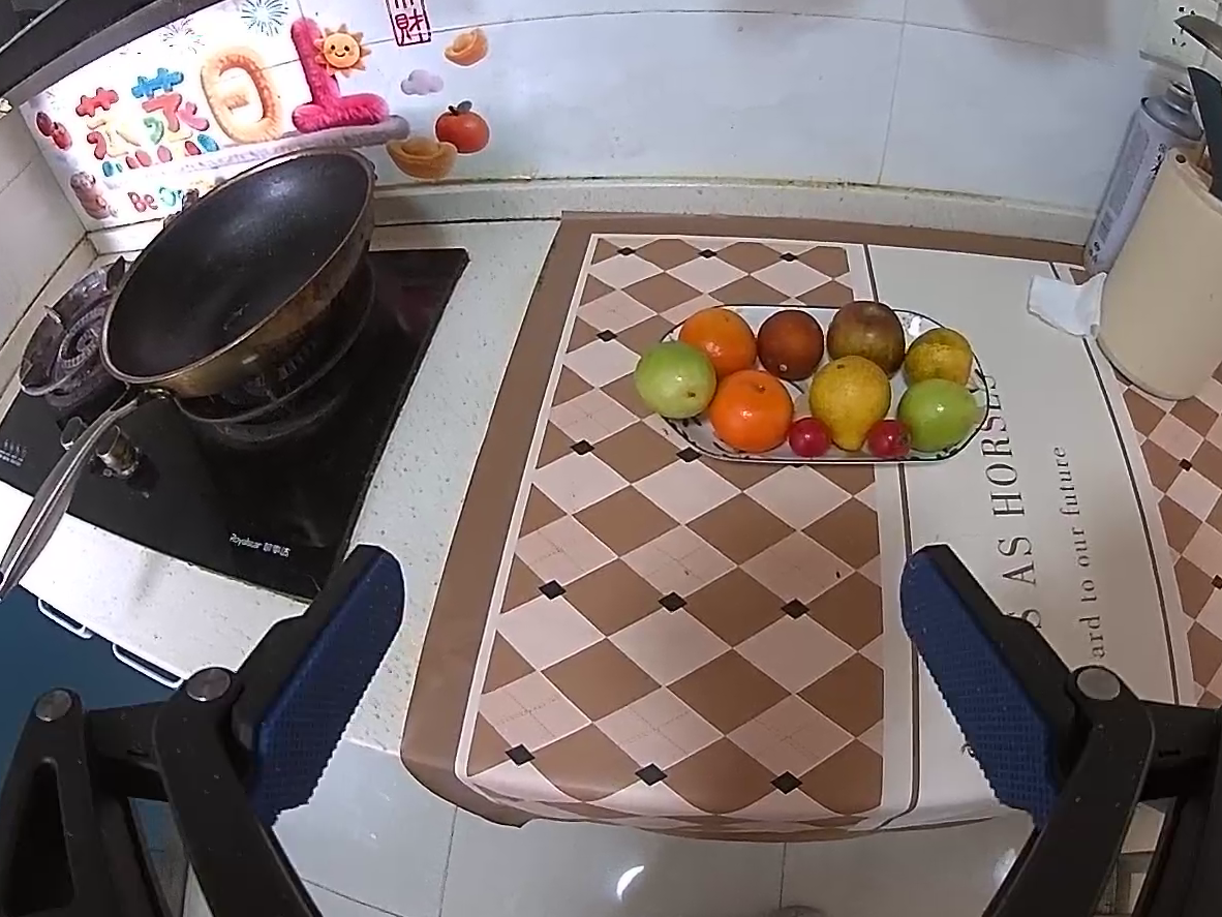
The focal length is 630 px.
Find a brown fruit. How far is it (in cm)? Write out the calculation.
Location: (790, 339)
Edge pixels: (757, 345), (823, 345)
Size in the image = 823 - 757 = 66 px
Actual size ≈ 5.2 cm
Distance from the camera = focal length * actual size / size in the image = 630 * 5.2 / 66 = 49.6 cm
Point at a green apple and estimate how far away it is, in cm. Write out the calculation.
Location: (675, 380)
Edge pixels: (636, 367), (713, 393)
Size in the image = sqrt((713 - 636)^2 + (393 - 367)^2) = 81 px
Actual size ≈ 5.7 cm
Distance from the camera = focal length * actual size / size in the image = 630 * 5.7 / 81 = 44.3 cm
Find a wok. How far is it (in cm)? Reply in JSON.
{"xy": [250, 265], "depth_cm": 56.6}
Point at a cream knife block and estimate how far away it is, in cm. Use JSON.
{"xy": [1174, 250], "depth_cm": 39.6}
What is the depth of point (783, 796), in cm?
31.3
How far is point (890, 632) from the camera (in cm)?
37.7
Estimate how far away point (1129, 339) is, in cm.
47.1
